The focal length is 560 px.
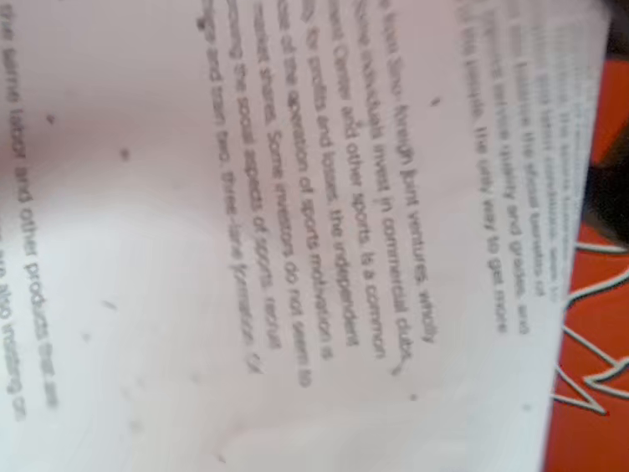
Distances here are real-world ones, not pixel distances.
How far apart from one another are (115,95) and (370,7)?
0.061m

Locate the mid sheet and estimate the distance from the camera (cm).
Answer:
(125, 141), 10.1 cm

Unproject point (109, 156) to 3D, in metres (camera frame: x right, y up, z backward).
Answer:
(-0.038, 0.014, -0.099)

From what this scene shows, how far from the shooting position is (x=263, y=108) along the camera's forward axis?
0.121 metres

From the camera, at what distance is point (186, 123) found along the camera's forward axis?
0.361 feet

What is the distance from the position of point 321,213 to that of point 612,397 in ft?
2.082

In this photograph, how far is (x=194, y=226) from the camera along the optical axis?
0.390ft

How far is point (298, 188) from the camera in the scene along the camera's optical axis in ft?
0.435

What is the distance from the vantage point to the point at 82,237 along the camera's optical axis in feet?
0.329

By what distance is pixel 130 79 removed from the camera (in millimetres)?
98

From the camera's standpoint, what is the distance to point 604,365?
0.672 meters

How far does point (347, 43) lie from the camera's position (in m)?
0.128

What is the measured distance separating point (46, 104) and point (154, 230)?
0.112ft

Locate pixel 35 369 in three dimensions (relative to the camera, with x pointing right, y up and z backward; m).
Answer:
(-0.052, -0.024, -0.098)

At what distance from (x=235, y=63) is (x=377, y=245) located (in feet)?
0.188
